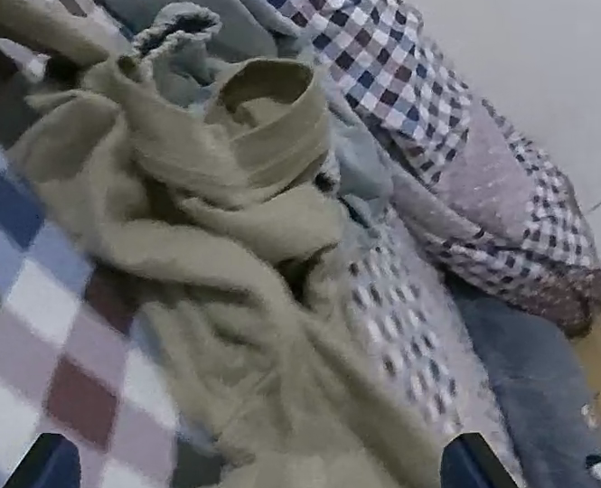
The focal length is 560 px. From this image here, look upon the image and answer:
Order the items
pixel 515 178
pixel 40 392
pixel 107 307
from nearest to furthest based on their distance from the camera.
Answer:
pixel 40 392, pixel 107 307, pixel 515 178

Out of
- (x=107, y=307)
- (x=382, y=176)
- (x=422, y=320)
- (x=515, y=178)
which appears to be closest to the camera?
(x=107, y=307)

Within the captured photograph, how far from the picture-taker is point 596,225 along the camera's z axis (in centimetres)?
157.6

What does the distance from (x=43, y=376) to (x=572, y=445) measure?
0.974 metres

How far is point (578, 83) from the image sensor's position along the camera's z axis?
1367 mm

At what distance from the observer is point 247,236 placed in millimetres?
209

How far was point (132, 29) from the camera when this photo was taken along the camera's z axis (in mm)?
417

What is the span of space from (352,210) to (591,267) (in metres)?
0.866

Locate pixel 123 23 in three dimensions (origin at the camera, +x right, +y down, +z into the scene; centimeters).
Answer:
(-13.9, -18.1, 41.1)

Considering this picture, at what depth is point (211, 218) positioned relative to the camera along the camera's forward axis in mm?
205

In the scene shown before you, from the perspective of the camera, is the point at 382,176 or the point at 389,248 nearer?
the point at 382,176

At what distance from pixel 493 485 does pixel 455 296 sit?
1.164 metres

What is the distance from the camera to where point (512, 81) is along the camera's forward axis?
1360mm

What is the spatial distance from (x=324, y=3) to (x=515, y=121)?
0.862 metres

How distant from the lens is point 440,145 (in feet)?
2.988

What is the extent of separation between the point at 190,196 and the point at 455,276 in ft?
3.611

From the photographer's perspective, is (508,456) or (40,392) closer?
(40,392)

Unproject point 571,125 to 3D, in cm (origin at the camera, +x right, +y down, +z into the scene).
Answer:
(77.6, -35.0, 143.8)

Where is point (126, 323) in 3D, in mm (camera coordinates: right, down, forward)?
(-62, 28, 191)

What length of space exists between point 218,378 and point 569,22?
145.3 cm

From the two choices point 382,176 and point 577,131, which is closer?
point 382,176

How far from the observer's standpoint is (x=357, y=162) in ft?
1.662

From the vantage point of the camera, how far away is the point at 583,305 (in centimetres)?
120.0
